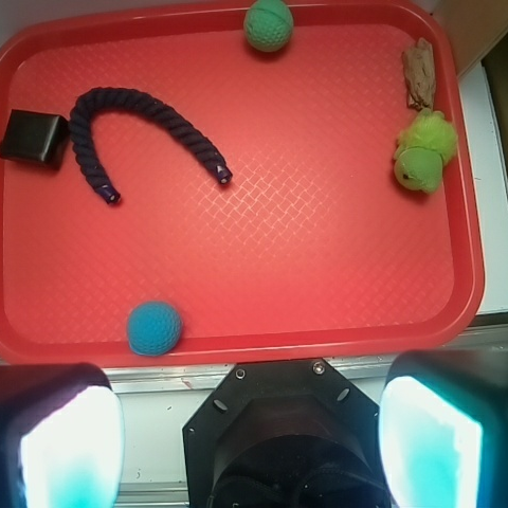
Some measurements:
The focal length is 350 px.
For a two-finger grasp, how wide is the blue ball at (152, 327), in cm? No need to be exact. 4
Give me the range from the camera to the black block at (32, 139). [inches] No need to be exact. 11
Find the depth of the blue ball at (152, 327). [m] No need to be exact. 0.25
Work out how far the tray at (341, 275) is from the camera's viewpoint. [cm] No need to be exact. 28
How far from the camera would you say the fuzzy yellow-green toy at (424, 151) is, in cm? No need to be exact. 26
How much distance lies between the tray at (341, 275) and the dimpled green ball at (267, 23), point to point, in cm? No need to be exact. 21
